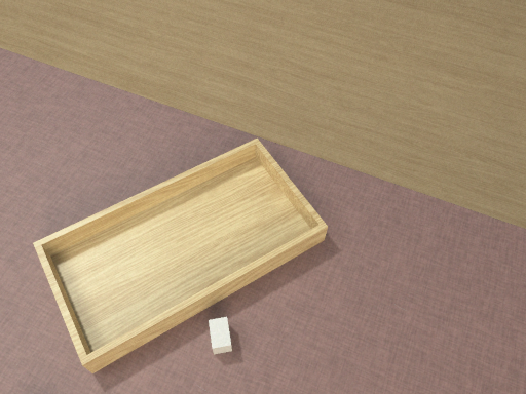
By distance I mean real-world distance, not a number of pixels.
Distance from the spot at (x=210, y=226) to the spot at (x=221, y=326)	145 millimeters
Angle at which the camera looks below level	57 degrees
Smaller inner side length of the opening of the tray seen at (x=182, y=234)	156 millimeters
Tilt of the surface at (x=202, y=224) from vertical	90 degrees
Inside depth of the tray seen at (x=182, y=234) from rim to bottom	30 millimeters
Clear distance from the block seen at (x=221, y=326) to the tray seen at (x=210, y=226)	23 millimeters
